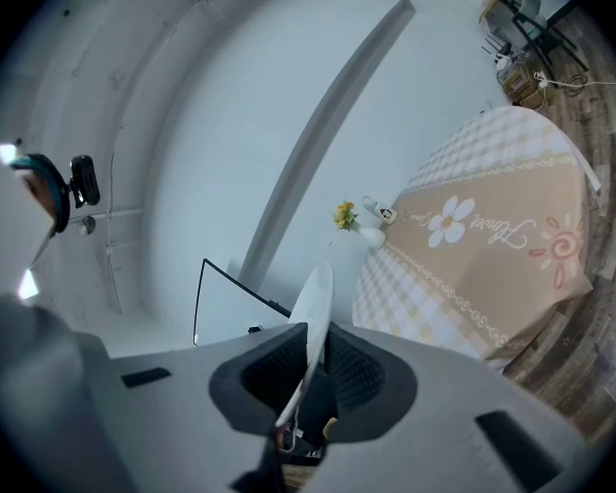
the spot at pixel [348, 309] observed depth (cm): 121
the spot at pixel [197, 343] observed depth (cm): 136
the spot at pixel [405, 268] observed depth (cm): 48
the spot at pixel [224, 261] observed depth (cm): 119
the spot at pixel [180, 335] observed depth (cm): 171
